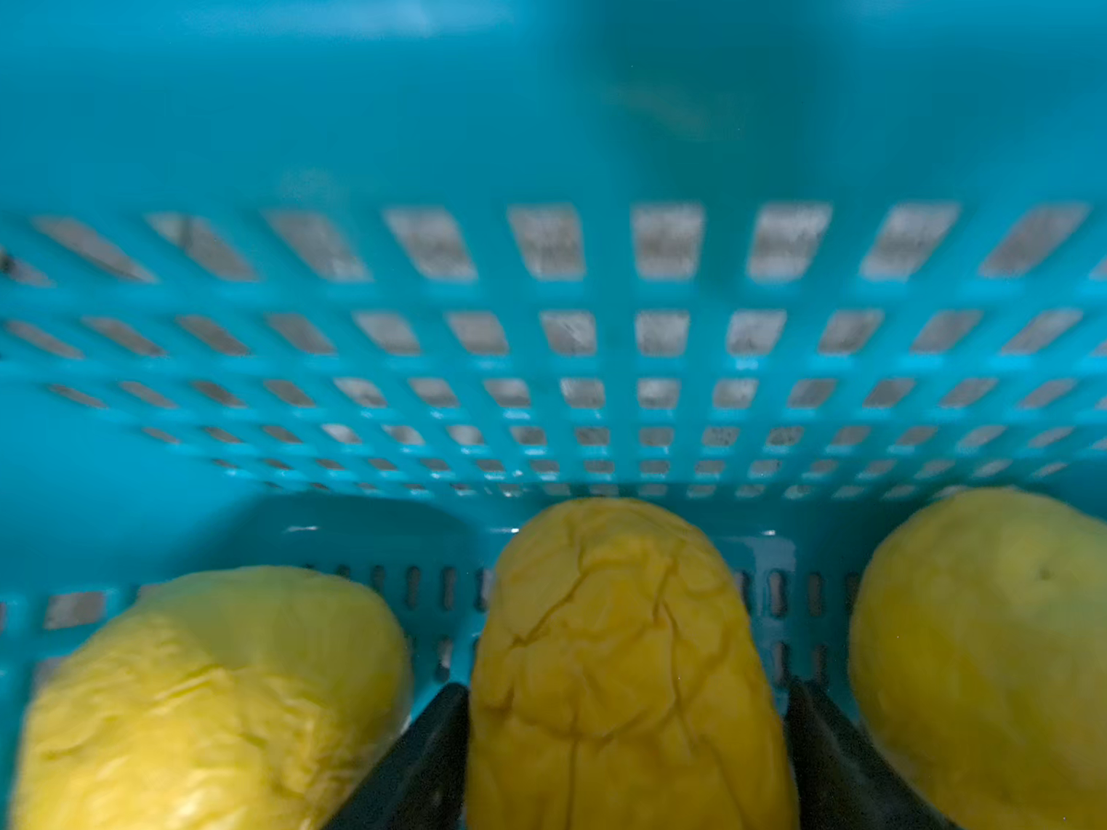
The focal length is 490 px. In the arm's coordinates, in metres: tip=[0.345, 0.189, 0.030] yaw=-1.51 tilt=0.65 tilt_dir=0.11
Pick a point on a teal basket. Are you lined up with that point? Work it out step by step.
Teal basket: pixel (589, 113)
Spot straight below the gripper: (620, 709)
Offset right in the image ≈ 0.002 m
Offset up in the image ≈ 0.058 m
Image right, in the arm's axes = (cos(yaw), sin(yaw)) = (cos(-1.51), sin(-1.51)) = (0.061, -0.998)
Image up, in the arm's axes = (-sin(yaw), cos(yaw)) = (0.998, 0.061)
Move = offset right × image right + offset up × image up = 0.002 × (0.061, -0.998) + 0.058 × (0.998, 0.061) = (0.058, 0.002) m
New position = tip + move = (0.345, 0.189) + (0.058, 0.002) = (0.403, 0.191) m
Distance to move = √(0.058² + 0.002²) = 0.058 m
Lined up (within 0.02 m)? 0.058 ≥ 0.02, so no
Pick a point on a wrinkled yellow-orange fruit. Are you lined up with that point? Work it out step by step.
Wrinkled yellow-orange fruit: pixel (626, 642)
Spot straight below the gripper: (620, 709)
Offset right in the image ≈ 0.002 m
Offset up in the image ≈ 0.017 m
Image right, in the arm's axes = (cos(yaw), sin(yaw)) = (cos(-1.51), sin(-1.51)) = (0.061, -0.998)
Image up, in the arm's axes = (-sin(yaw), cos(yaw)) = (0.998, 0.061)
Move = offset right × image right + offset up × image up = 0.002 × (0.061, -0.998) + 0.017 × (0.998, 0.061) = (0.017, -0.001) m
New position = tip + move = (0.345, 0.189) + (0.017, -0.001) = (0.362, 0.188) m
Distance to move = √(0.017² + (-0.001)²) = 0.017 m
Lined up (within 0.02 m)? 0.017 < 0.02, so yes
